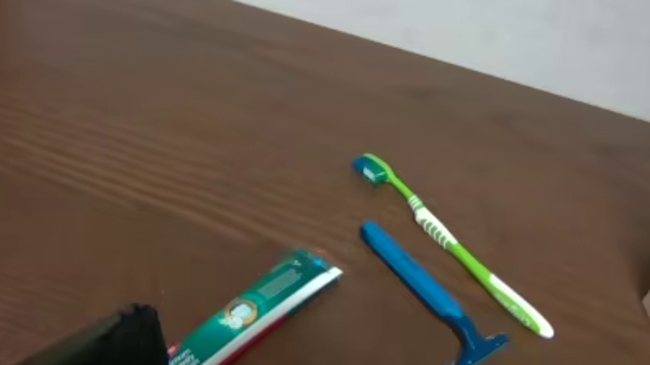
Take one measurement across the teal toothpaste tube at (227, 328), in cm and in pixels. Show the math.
True size ≈ 2.0 cm
Opposite edges: (216, 314), (243, 347)
Apparent size = √((243 − 216)² + (347 − 314)²) = 43 px
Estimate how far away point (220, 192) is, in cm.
35.1
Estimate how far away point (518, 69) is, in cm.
61.0
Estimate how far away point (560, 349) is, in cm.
31.0
